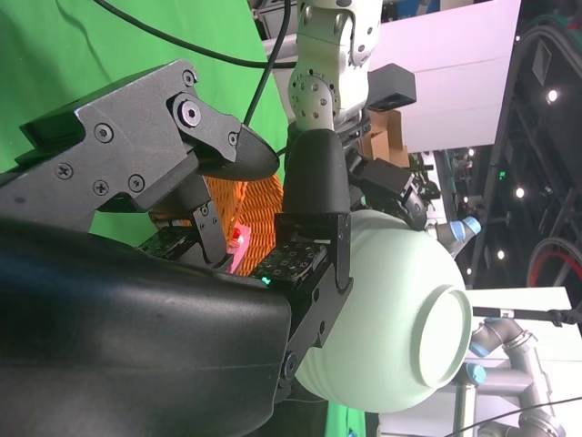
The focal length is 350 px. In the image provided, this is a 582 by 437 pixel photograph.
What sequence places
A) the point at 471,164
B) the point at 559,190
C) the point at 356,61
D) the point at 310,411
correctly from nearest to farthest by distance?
the point at 356,61 < the point at 310,411 < the point at 559,190 < the point at 471,164

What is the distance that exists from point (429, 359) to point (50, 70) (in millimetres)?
373

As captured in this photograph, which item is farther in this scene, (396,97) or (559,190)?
(559,190)

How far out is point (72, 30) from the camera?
29.7 centimetres

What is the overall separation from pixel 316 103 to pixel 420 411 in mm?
1916

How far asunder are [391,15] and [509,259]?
13.592ft

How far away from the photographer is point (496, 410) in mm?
1499

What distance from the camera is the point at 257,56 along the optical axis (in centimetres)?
74.1

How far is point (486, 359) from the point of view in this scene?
161.1cm

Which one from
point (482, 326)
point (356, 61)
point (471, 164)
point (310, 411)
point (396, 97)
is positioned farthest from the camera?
point (471, 164)

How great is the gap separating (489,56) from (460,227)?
5.409ft

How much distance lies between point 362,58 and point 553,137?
490.0 cm

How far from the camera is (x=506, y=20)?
2150 millimetres

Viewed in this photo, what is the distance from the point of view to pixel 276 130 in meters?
0.803

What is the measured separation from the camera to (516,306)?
1.880 m

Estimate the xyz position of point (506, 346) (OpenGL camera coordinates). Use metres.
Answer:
(0.951, -0.581, -1.579)

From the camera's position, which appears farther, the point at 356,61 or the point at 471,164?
the point at 471,164

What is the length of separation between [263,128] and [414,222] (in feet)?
1.590

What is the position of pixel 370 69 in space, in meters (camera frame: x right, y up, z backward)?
(0.519, 1.024, -2.435)

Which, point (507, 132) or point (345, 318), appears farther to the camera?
point (507, 132)

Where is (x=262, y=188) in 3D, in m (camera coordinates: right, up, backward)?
(-0.049, 0.042, -0.524)

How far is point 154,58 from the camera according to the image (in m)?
0.401

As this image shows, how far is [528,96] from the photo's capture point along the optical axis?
433.3 centimetres
